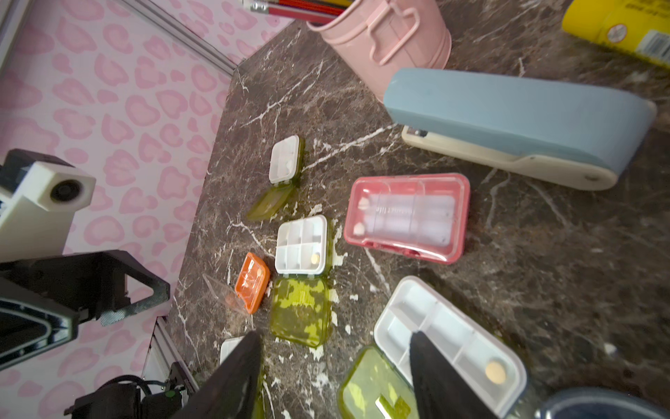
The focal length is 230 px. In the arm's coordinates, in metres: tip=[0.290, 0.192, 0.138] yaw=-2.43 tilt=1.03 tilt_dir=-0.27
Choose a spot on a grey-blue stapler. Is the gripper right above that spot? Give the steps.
Grey-blue stapler: pixel (561, 133)
Going straight down, the gripper lands at: (437, 323)
Offset right in the picture ~ 0.089 m
Offset up in the picture ~ 0.097 m
Picture right, in the arm's axes = (cos(yaw), sin(yaw)) = (cos(-2.43), sin(-2.43)) = (-0.757, -0.653)
Picture up, in the arm's axes = (-sin(yaw), cos(yaw)) = (0.653, -0.757)
Move = offset right * picture right + offset up * picture up = 0.089 * (-0.757, -0.653) + 0.097 * (0.653, -0.757) = (-0.004, -0.132) m
New position = tip + move = (0.290, 0.192) + (-0.004, -0.132) = (0.286, 0.060) m
Length of the move = sqrt((-0.004)**2 + (-0.132)**2) = 0.132 m
Lined up (within 0.02 m)? 0.132 >= 0.02, so no
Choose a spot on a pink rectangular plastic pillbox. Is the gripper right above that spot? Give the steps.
Pink rectangular plastic pillbox: pixel (408, 213)
Going straight down, the gripper lands at: (437, 323)
Offset right in the picture ~ -0.019 m
Offset up in the picture ~ 0.087 m
Picture right, in the arm's axes = (cos(yaw), sin(yaw)) = (cos(-2.43), sin(-2.43)) = (-0.757, -0.653)
Picture up, in the arm's axes = (-sin(yaw), cos(yaw)) = (0.653, -0.757)
Move = offset right * picture right + offset up * picture up = -0.019 * (-0.757, -0.653) + 0.087 * (0.653, -0.757) = (0.071, -0.053) m
New position = tip + move = (0.290, 0.192) + (0.071, -0.053) = (0.361, 0.139) m
Length of the move = sqrt(0.071**2 + (-0.053)**2) = 0.089 m
Lined up (within 0.02 m)? 0.089 >= 0.02, so no
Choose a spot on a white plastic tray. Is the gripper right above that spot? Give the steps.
White plastic tray: pixel (301, 234)
Going straight down, the gripper lands at: (437, 323)
Offset right in the picture ~ -0.155 m
Offset up in the picture ~ 0.085 m
Picture right, in the arm's axes = (cos(yaw), sin(yaw)) = (cos(-2.43), sin(-2.43)) = (-0.757, -0.653)
Picture up, in the arm's axes = (-sin(yaw), cos(yaw)) = (0.653, -0.757)
Move = offset right * picture right + offset up * picture up = -0.155 * (-0.757, -0.653) + 0.085 * (0.653, -0.757) = (0.173, 0.037) m
New position = tip + move = (0.290, 0.192) + (0.173, 0.037) = (0.463, 0.229) m
Length of the move = sqrt(0.173**2 + 0.037**2) = 0.177 m
Lined up (within 0.02 m)? 0.177 >= 0.02, so no
